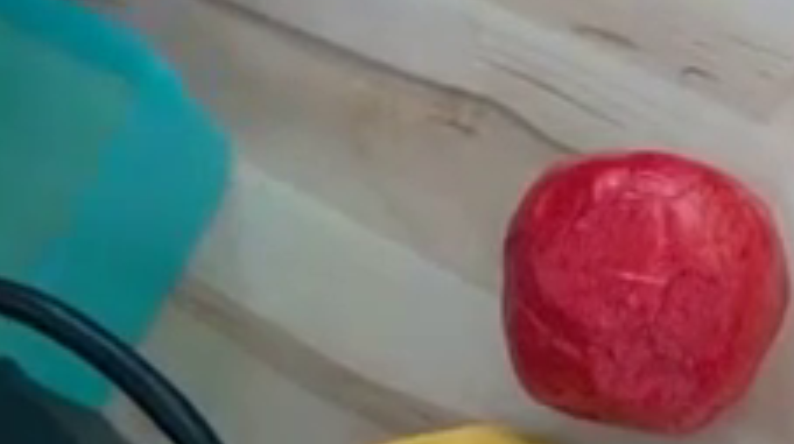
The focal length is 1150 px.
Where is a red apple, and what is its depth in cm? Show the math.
Pixel: (652, 295)
Endpoints: (500, 263), (786, 315)
Apparent span = sqrt((786 - 500)**2 + (315 - 263)**2) = 291 px
Real span ~ 7.5 cm
Distance from the camera = focal length * real span / apparent span = 1150 * 7.5 / 291 = 29.6 cm
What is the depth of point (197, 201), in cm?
39.4
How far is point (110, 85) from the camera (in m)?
0.42
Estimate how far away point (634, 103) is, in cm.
37.0
